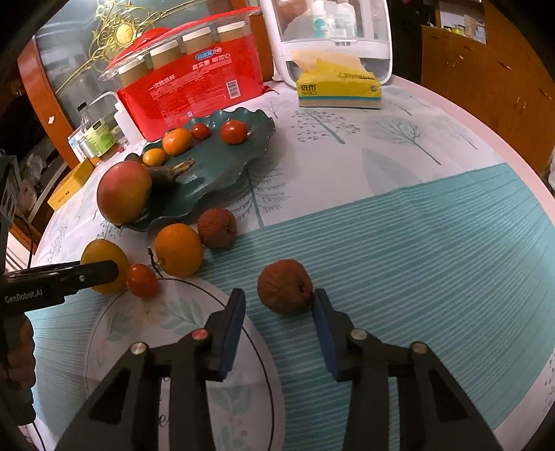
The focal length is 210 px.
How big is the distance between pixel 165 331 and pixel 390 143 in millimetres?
296

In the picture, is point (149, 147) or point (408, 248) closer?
point (408, 248)

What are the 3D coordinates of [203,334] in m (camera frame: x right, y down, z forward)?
(-0.030, 0.039, 0.076)

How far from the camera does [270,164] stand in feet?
0.719

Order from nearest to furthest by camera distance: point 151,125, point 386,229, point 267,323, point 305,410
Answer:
point 305,410 < point 267,323 < point 386,229 < point 151,125

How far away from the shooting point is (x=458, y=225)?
0.134m

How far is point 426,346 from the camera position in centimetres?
6.2

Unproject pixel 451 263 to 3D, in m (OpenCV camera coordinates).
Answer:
(0.130, 0.018, 0.118)

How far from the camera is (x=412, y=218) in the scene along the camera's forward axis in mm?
148

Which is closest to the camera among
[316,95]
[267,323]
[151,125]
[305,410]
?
[305,410]

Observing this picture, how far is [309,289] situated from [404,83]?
584 mm

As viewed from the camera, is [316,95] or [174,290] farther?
[316,95]

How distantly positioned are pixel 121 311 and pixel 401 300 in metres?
0.228

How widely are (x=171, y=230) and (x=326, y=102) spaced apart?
0.298 m

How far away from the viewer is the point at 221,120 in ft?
0.965

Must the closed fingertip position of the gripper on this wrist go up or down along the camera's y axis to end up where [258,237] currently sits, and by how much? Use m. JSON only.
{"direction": "up", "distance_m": 0.038}

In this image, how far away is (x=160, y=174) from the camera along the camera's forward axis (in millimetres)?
204

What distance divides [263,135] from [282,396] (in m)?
0.243

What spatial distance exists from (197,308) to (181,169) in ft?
0.505

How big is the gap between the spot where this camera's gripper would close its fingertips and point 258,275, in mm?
25

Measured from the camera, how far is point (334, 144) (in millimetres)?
222

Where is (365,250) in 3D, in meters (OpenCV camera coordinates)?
(0.062, 0.008, 0.142)

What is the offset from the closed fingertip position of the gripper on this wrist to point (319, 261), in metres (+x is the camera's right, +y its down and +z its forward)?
(0.028, -0.021, 0.015)

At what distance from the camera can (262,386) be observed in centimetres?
10.3

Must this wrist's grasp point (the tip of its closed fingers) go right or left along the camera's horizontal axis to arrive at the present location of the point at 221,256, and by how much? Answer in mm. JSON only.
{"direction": "left", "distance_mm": 45}

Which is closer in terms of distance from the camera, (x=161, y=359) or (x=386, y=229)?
(x=161, y=359)

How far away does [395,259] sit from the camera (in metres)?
0.133
